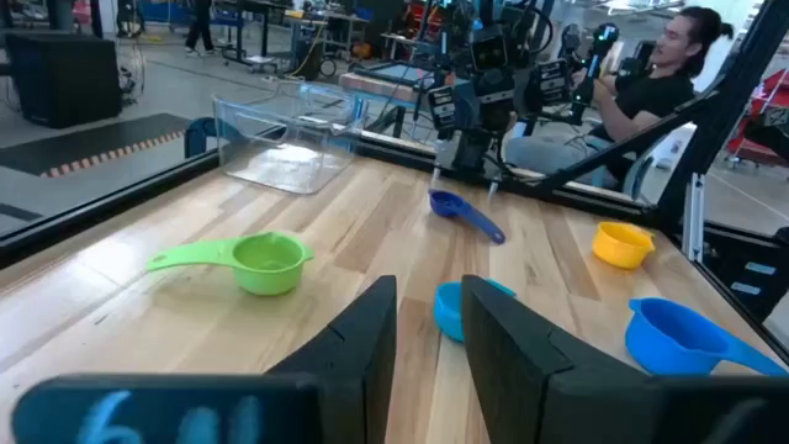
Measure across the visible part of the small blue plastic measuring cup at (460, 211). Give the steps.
True size: about 10.9 cm
Opposite edges: (431, 197), (500, 230)
Size in pixels = sqrt((500 - 431)^2 + (230 - 197)^2) = 76 px
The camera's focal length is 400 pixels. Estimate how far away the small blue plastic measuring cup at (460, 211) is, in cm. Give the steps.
Distance = focal length * true size / size in pixels = 400 * 10.9 / 76 = 57.4 cm
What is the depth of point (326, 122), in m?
0.53
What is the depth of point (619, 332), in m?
0.41
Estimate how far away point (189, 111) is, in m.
3.39
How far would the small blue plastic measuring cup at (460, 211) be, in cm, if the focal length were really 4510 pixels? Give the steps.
Distance = focal length * true size / size in pixels = 4510 * 10.9 / 76 = 646.8 cm
